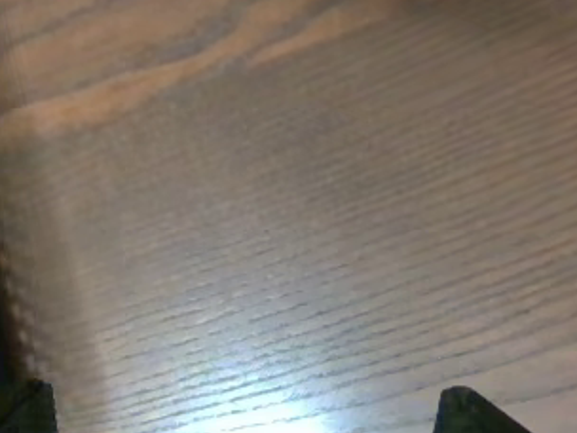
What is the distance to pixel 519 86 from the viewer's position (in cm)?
24.8

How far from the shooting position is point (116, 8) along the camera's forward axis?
262mm

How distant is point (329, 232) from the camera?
26.0 centimetres

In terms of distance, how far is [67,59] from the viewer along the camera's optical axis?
26.6cm

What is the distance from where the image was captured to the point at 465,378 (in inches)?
10.21

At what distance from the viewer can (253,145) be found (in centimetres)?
26.1

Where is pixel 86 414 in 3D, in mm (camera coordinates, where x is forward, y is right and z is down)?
(279, -94, 92)

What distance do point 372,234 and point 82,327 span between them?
5.40 inches

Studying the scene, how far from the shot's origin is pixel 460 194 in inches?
9.98

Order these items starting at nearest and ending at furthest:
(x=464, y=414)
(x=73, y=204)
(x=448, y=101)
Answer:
1. (x=464, y=414)
2. (x=448, y=101)
3. (x=73, y=204)

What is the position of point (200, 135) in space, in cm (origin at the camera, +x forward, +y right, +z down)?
(26.3, -3.8, -3.5)

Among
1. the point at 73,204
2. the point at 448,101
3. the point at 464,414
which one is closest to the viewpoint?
the point at 464,414

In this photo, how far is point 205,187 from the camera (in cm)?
26.4

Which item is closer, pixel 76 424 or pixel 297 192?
pixel 297 192

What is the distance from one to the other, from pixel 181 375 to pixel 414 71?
6.45 inches

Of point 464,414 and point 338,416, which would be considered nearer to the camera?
point 464,414

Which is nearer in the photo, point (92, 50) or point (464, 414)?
point (464, 414)

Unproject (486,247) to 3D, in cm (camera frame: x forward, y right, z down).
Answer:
(25.4, 7.9, 1.2)

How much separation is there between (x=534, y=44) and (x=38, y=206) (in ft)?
0.723

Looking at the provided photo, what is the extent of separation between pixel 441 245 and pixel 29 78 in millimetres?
194

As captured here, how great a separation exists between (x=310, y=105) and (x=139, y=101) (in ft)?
0.245

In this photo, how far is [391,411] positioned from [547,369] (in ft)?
0.211

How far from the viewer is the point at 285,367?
0.267 metres
